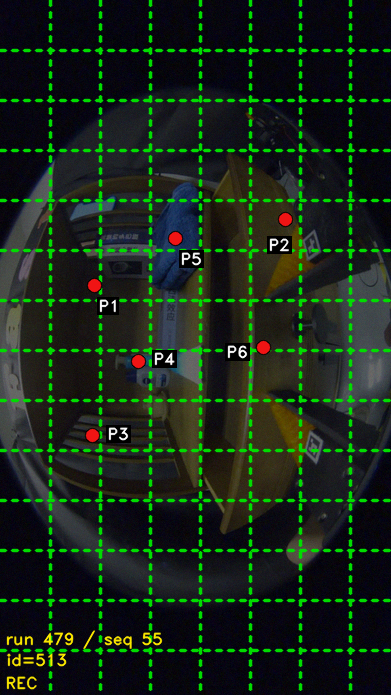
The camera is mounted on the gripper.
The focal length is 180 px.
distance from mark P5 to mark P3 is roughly 50.1 cm
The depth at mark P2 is 16.0 cm.
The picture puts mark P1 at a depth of 47.0 cm.
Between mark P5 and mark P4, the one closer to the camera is mark P5.
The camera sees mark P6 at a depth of 13.8 cm.
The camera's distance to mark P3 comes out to 33.2 cm.
